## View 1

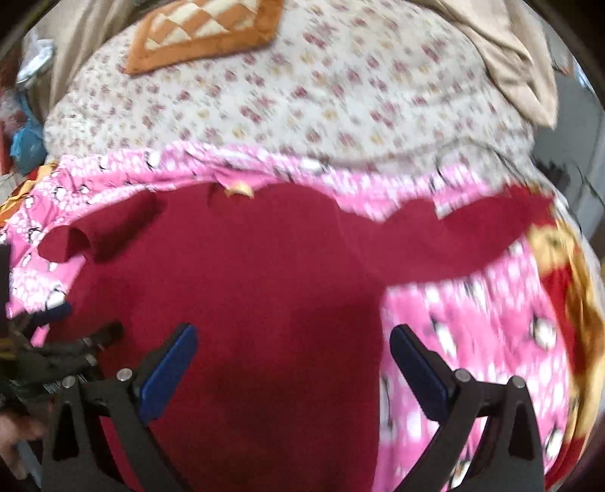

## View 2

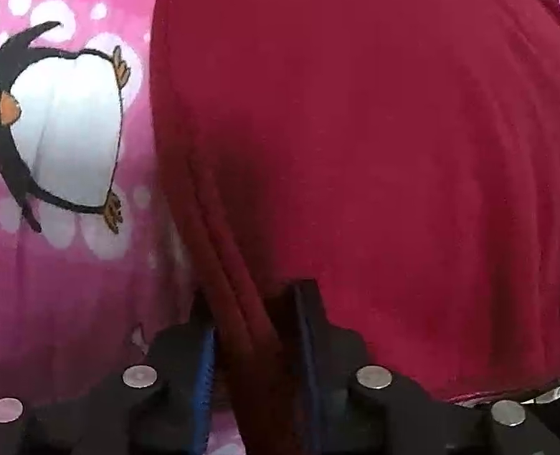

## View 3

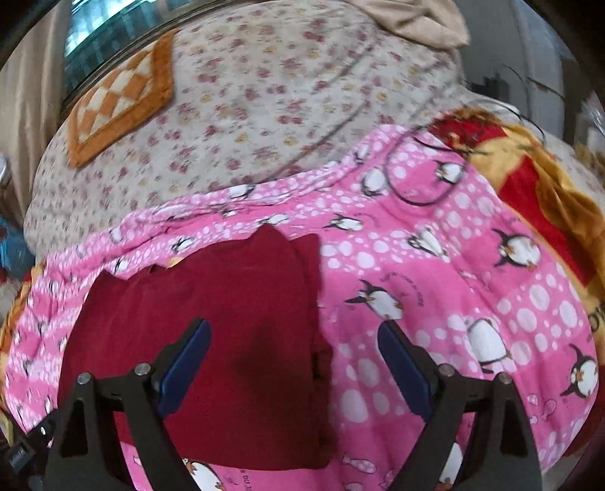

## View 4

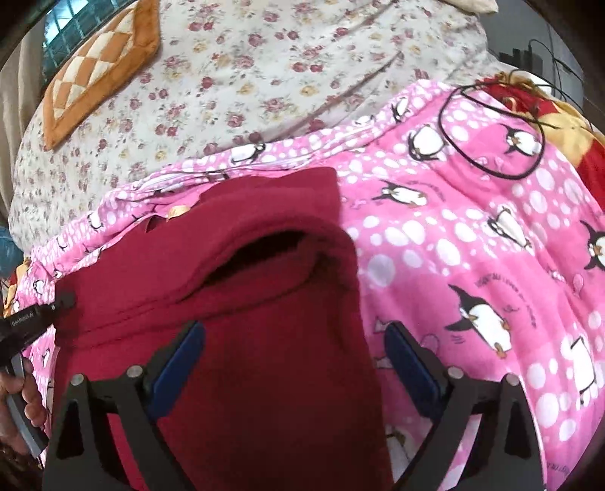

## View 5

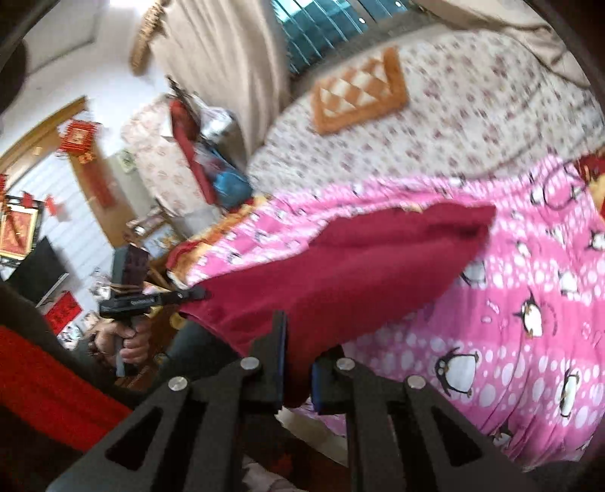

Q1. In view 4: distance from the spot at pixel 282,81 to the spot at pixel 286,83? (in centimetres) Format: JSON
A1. {"answer_cm": 0.9}

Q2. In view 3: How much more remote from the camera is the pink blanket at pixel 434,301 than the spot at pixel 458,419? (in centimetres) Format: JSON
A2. {"answer_cm": 12.0}

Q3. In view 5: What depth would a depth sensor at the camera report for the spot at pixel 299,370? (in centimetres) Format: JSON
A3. {"answer_cm": 8.8}

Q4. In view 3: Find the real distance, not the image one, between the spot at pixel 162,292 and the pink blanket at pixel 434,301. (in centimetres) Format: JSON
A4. {"answer_cm": 29.1}

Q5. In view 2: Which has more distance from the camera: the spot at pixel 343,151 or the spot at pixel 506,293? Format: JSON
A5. {"answer": "spot at pixel 506,293"}

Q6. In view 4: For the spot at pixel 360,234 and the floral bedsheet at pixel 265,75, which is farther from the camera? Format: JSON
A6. {"answer": "floral bedsheet at pixel 265,75"}

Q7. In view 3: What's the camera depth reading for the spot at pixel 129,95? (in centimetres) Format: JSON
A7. {"answer_cm": 35.1}

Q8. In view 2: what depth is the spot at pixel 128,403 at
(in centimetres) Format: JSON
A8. {"answer_cm": 6.9}

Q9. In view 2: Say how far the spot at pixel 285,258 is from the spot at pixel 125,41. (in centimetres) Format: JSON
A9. {"answer_cm": 7.4}

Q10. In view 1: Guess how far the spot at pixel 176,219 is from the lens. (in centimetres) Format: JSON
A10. {"answer_cm": 29.4}

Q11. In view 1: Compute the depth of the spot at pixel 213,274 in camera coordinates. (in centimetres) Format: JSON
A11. {"answer_cm": 21.9}

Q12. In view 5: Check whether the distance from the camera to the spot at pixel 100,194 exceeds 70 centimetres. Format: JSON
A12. {"answer": true}

